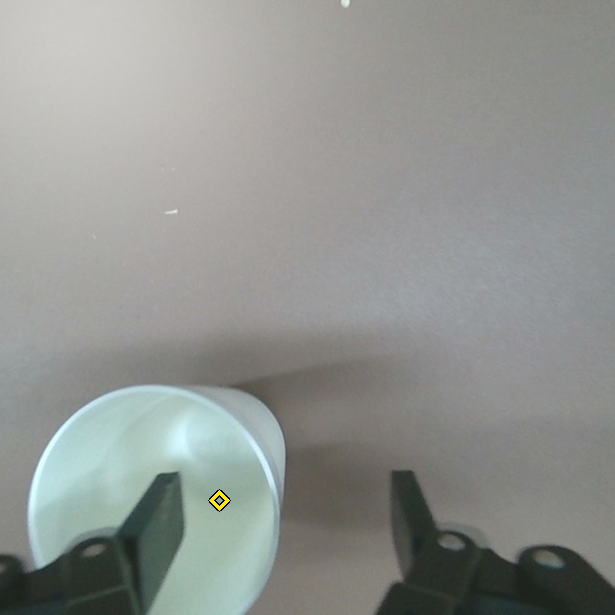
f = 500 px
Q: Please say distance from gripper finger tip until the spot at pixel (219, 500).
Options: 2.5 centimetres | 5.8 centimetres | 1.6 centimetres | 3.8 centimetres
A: 5.8 centimetres
